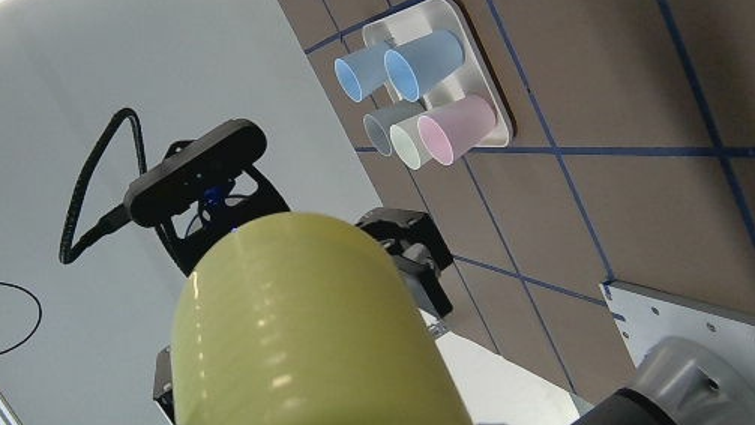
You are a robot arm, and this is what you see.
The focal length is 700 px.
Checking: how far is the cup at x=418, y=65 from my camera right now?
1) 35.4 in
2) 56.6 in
1) 35.4 in
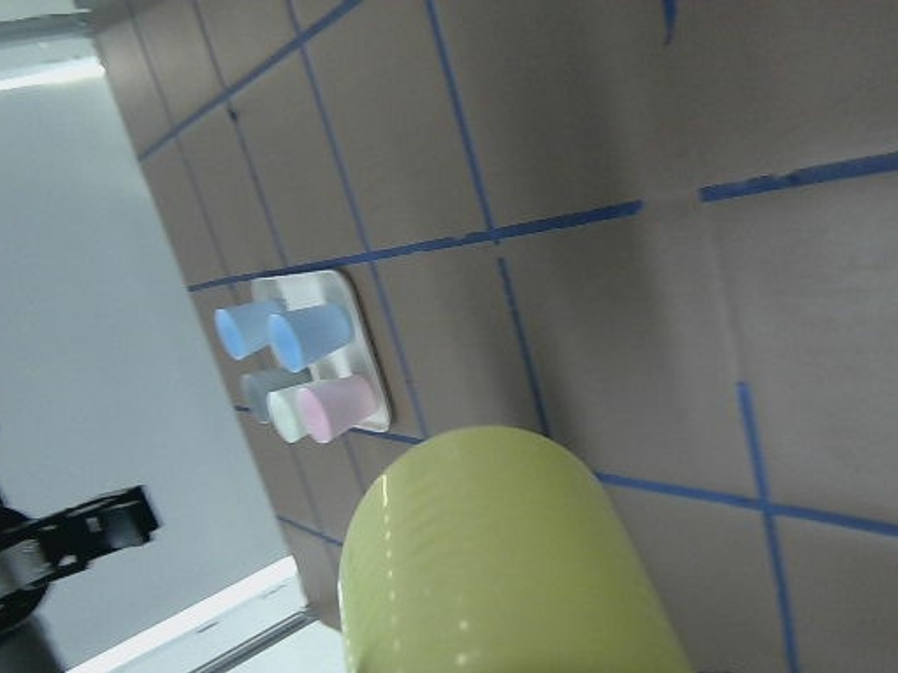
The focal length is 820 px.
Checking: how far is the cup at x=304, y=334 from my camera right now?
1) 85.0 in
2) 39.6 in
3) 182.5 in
2) 39.6 in
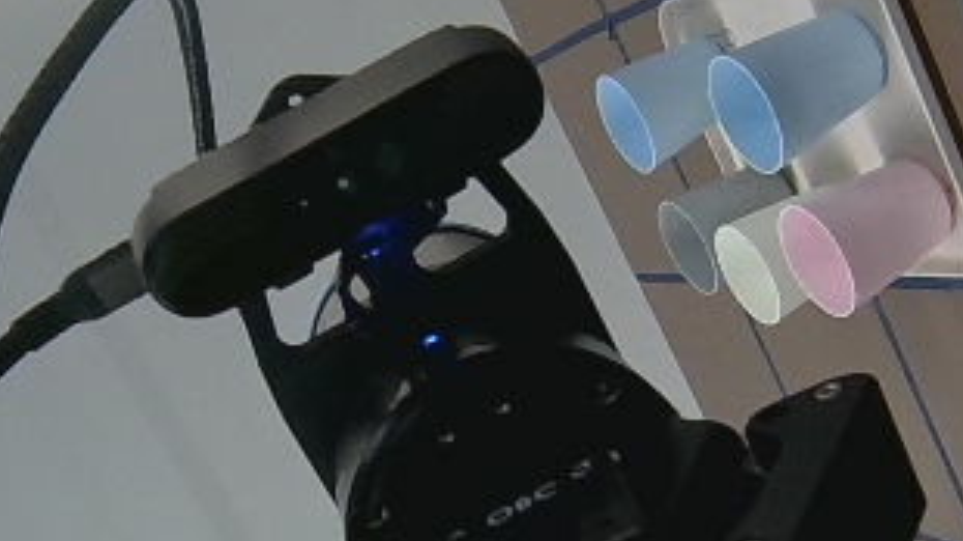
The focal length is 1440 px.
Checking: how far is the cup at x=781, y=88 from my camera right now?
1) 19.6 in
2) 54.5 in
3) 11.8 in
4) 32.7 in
4) 32.7 in
